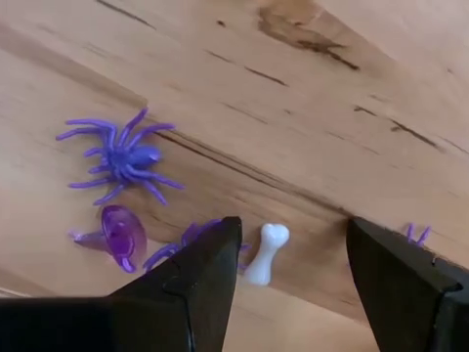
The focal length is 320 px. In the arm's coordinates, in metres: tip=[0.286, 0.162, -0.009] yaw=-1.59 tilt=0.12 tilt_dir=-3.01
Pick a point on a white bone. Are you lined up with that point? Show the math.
White bone: at (267, 253)
Going straight down, the gripper lands at: (296, 229)
Error right in the picture ~ -0.010 m
Error up in the picture ~ -0.009 m
Picture right, in the arm's axes = (cos(yaw), sin(yaw)) = (cos(-1.59), sin(-1.59)) = (-0.019, -1.000)
Picture up, in the arm's axes = (-sin(yaw), cos(yaw)) = (1.000, -0.019)
Move = error right * picture right + error up * picture up = -0.010 * (-0.019, -1.000) + (-0.009) * (1.000, -0.019) = (-0.009, 0.010) m
Target = tip + move = (0.286, 0.162) + (-0.009, 0.010) = (0.277, 0.172) m
Length of the move = sqrt((-0.009)**2 + 0.010**2) = 0.013 m
Lined up (within 0.02 m)? 0.013 < 0.02, so yes
